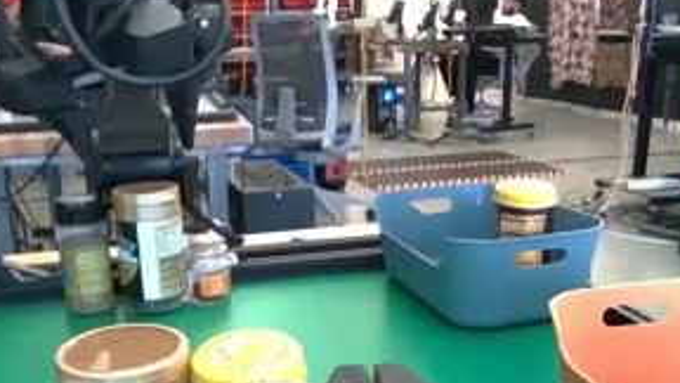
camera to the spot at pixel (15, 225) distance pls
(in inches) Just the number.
93.6
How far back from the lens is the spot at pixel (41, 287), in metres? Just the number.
0.758
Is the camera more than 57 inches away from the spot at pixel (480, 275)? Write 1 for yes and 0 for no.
0
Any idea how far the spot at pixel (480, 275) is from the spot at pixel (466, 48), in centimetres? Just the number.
452.4
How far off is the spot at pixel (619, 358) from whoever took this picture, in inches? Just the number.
19.4
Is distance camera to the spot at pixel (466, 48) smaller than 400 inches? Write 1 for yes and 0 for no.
1
